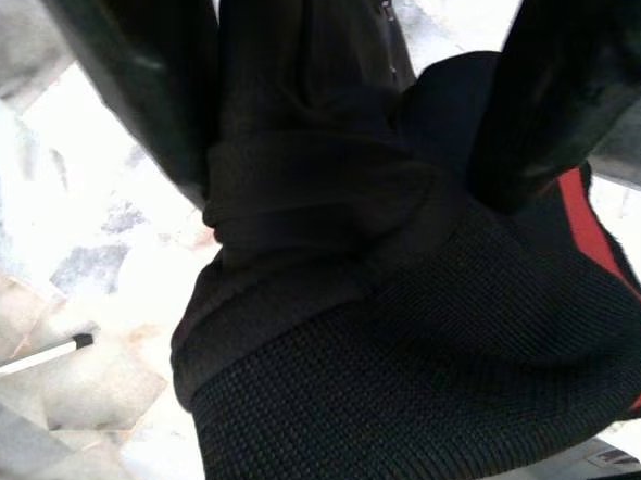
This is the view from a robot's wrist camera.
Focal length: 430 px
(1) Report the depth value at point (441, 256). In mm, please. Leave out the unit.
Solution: 84
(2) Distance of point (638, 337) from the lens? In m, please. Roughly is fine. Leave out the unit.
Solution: 0.09
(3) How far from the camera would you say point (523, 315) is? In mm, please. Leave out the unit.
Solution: 82
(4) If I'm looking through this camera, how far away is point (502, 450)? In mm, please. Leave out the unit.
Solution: 66
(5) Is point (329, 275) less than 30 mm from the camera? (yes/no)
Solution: no
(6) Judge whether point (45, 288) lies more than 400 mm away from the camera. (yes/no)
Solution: yes
